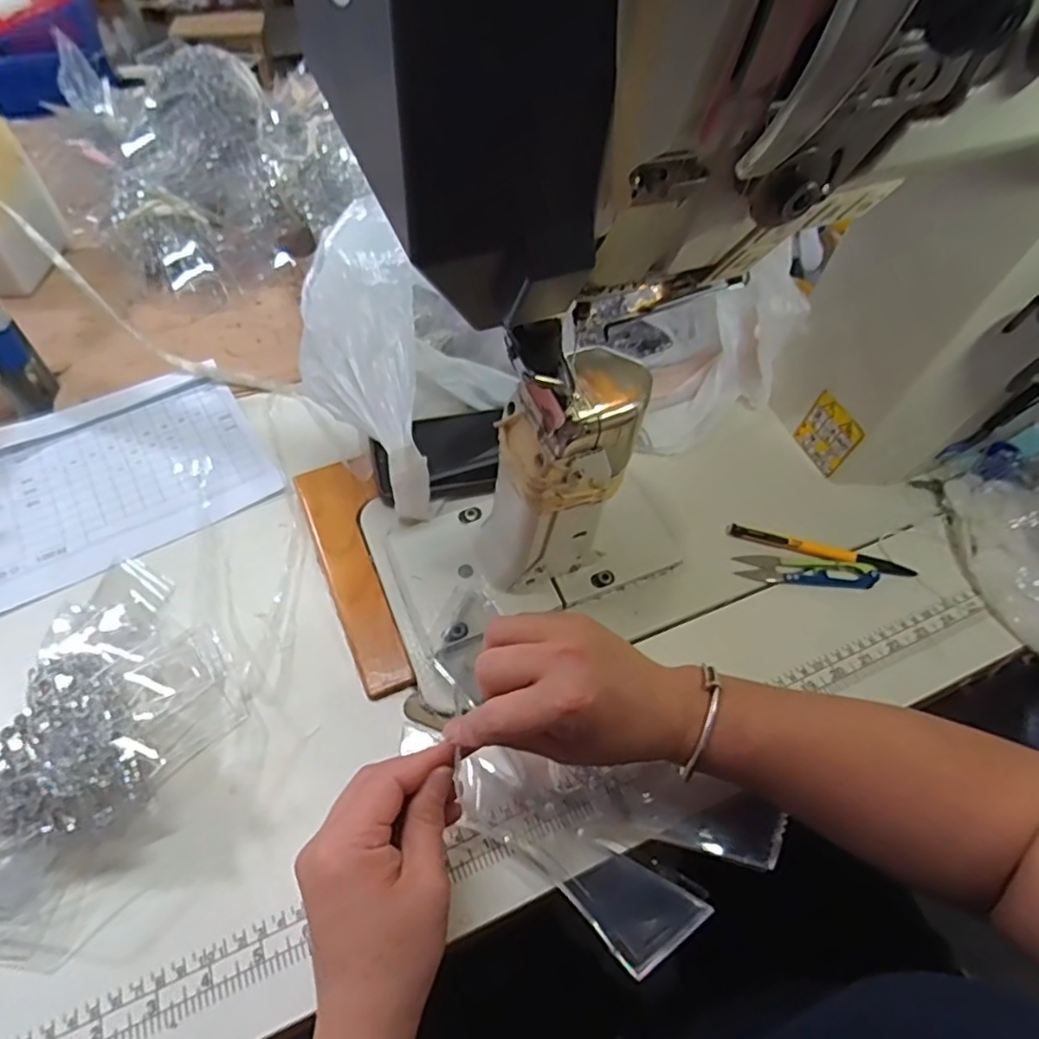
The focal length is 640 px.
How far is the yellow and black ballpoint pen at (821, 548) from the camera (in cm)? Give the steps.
Edge pixels: (727, 530), (916, 573)
Actual size across the view ≈ 15.0 cm
Apparent size = √((916 − 727)² + (573 − 530)²) = 194 px
Depth = focal length × actual size ÷ apparent size = 640 × 15.0 ÷ 194 = 49.5 cm
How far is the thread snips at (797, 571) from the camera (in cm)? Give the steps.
Edge pixels: (736, 563), (880, 573)
Actual size across the view ≈ 10.9 cm
Apparent size = √((880 − 736)² + (573 − 563)²) = 144 px
Depth = focal length × actual size ÷ apparent size = 640 × 10.9 ÷ 144 = 48.4 cm
